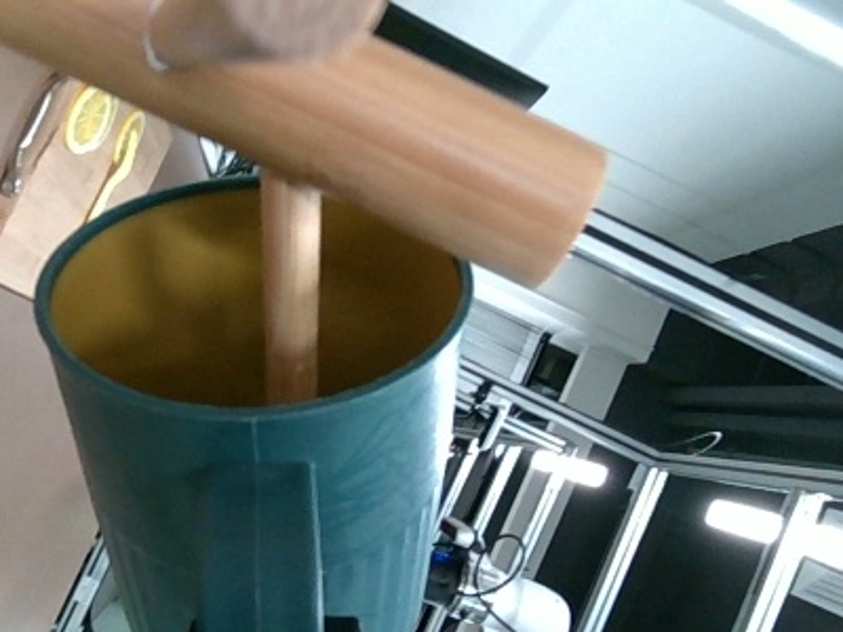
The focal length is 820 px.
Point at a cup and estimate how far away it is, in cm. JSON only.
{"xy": [256, 521], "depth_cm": 11.8}
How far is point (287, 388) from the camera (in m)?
0.159
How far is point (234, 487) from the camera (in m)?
0.122
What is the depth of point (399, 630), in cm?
17.0
